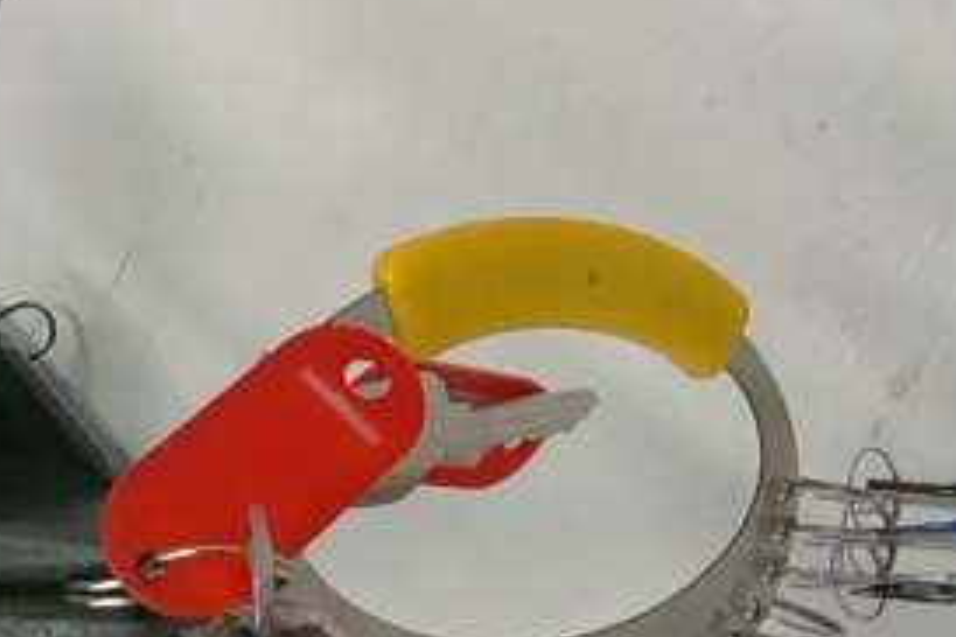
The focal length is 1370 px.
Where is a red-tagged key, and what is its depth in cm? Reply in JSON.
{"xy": [330, 407], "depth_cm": 16.0}
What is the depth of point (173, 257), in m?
0.615
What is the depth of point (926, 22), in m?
0.376
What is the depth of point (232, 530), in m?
0.160
